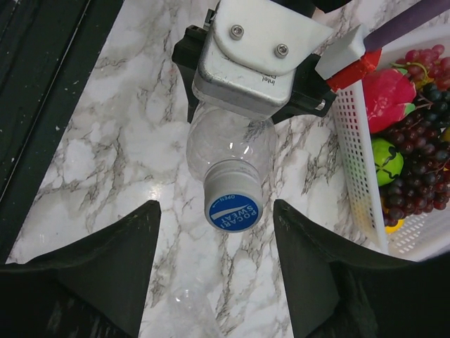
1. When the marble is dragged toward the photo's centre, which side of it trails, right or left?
Left
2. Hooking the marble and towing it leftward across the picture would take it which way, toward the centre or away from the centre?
Away from the centre
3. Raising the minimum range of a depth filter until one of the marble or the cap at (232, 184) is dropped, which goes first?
The cap
